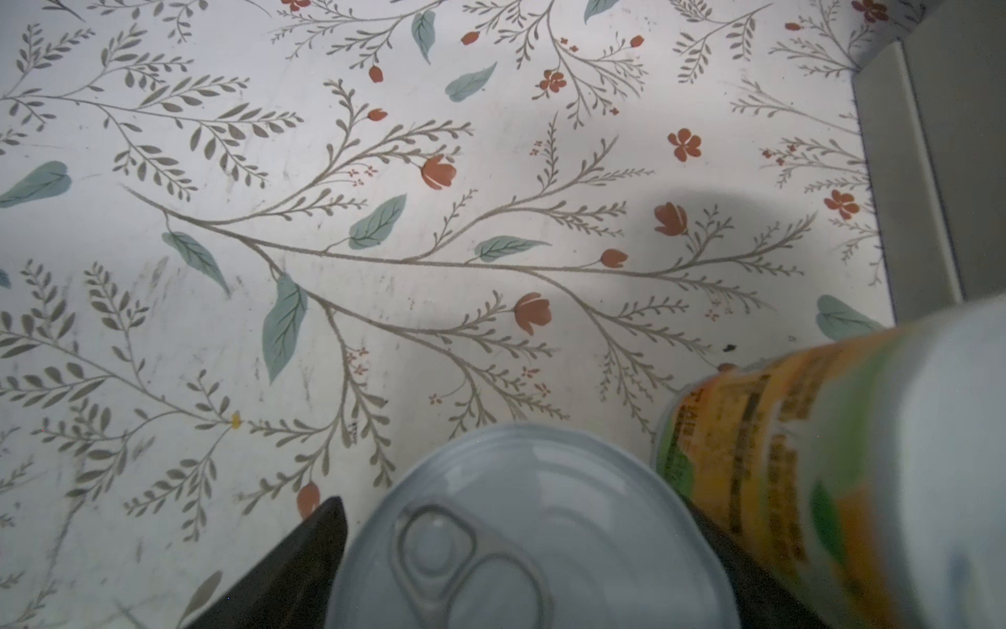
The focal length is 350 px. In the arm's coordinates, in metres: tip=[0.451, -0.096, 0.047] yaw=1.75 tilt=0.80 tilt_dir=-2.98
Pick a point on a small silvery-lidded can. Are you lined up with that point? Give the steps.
Small silvery-lidded can: pixel (533, 549)
Going straight down, the gripper lands at: (500, 518)
Gap right in the image ≈ 0.006 m
Gap up in the image ≈ -0.001 m
Image right, in the arm's axes = (cos(yaw), sin(yaw)) = (cos(1.75), sin(1.75)) = (-0.178, 0.984)
Image up, in the arm's axes = (-sin(yaw), cos(yaw)) = (-0.984, -0.178)
Move = gap right × image right + gap up × image up = 0.006 × (-0.178, 0.984) + (-0.001) × (-0.984, -0.178) = (0.000, 0.006) m
New position = tip + move = (0.451, -0.096) + (0.000, 0.006) = (0.451, -0.090) m
Distance to move = √(0.000² + 0.006²) = 0.006 m
Lined up (within 0.02 m)? 0.006 < 0.02, so yes
